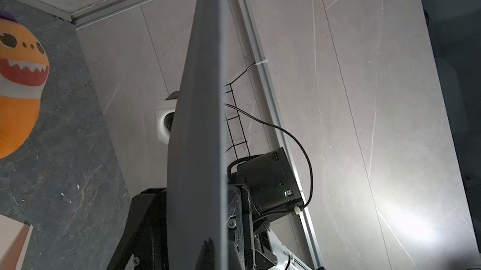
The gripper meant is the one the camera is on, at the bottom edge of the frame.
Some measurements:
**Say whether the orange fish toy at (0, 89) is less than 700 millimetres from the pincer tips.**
yep

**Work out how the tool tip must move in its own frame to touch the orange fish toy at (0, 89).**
319 millimetres to the left / 46 millimetres down / 287 millimetres forward

